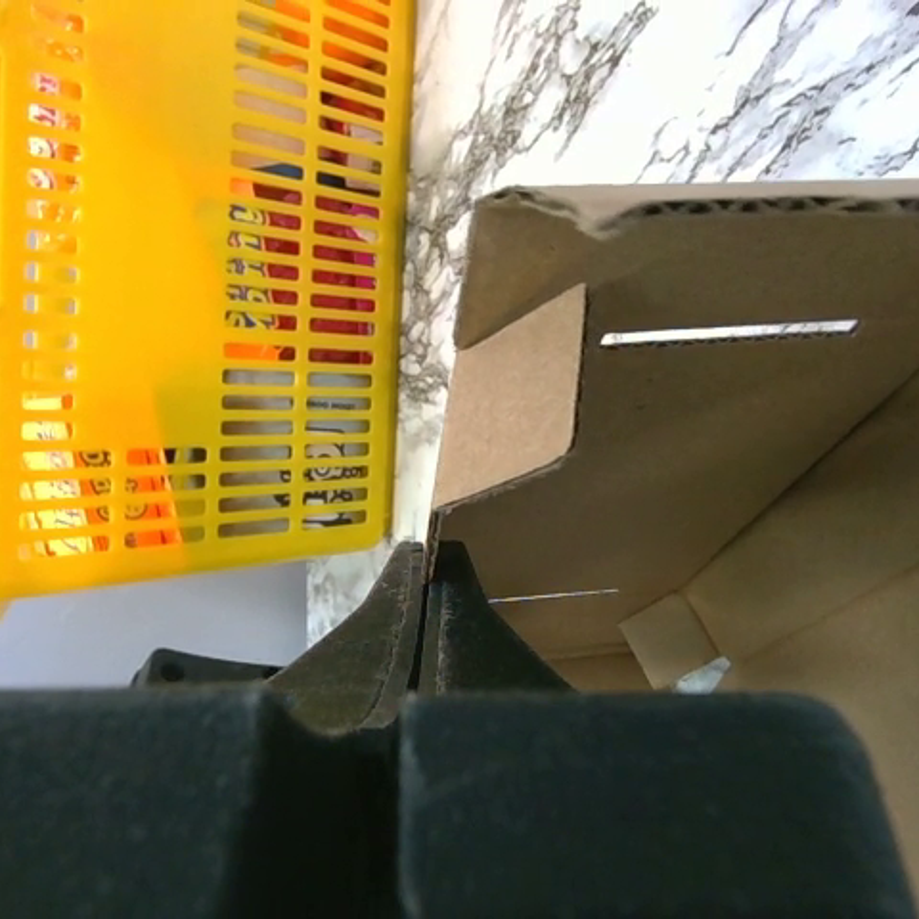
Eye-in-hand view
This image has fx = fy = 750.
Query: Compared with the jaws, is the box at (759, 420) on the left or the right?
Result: Right
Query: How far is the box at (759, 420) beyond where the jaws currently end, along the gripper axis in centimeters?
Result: 1.5 cm
